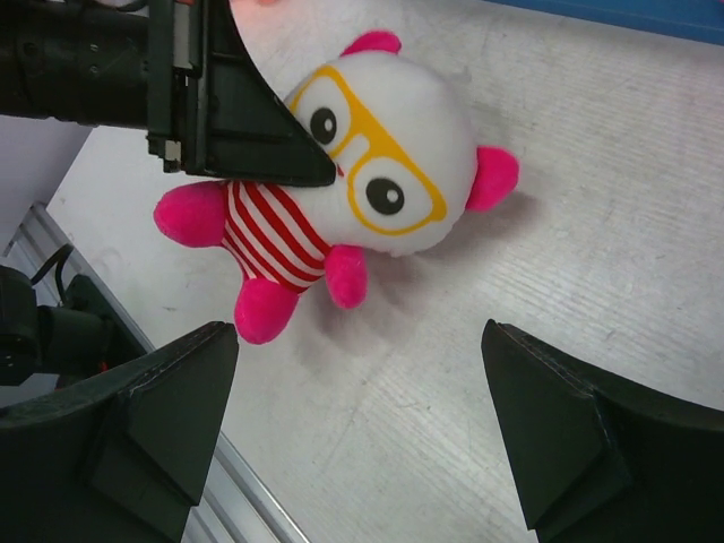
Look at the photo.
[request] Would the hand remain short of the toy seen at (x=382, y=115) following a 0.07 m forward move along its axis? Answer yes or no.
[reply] yes
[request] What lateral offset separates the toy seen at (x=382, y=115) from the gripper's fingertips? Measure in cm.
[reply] Maybe 1.5 cm to the right.
